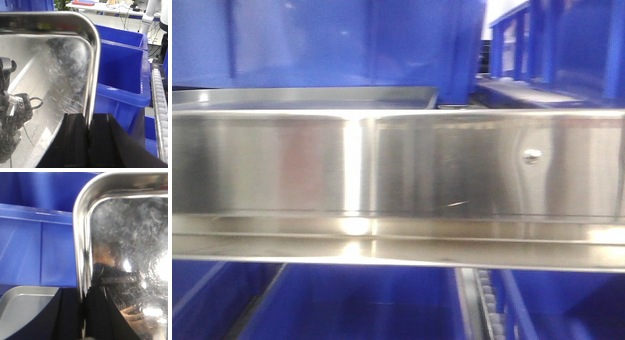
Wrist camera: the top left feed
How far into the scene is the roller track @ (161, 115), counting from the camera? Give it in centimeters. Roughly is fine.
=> About 51 centimeters from the camera.
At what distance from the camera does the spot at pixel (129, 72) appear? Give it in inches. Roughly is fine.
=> Roughly 24 inches.
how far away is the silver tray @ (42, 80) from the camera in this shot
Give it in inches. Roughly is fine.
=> It's 7 inches away.
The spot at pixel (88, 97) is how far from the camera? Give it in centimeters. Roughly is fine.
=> The camera is 14 centimeters from the spot at pixel (88, 97).
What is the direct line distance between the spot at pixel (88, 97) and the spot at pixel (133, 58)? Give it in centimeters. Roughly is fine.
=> They're about 48 centimeters apart.
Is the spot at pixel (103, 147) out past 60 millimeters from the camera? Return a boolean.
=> True
